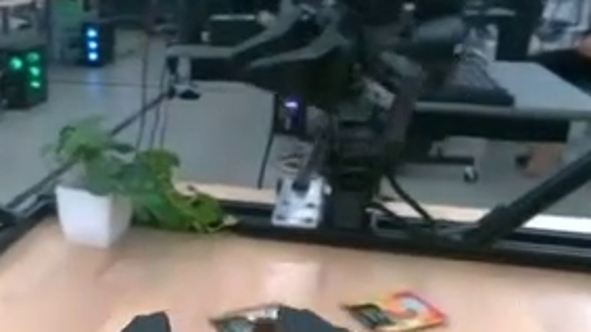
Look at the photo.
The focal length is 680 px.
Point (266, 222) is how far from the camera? Close to 78.6 cm.
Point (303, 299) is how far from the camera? Close to 65.3 cm.
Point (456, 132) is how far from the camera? Close to 129.5 cm.
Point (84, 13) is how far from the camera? Close to 499.9 cm.
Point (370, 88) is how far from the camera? Close to 54.5 cm.
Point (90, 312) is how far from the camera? Close to 58.5 cm.
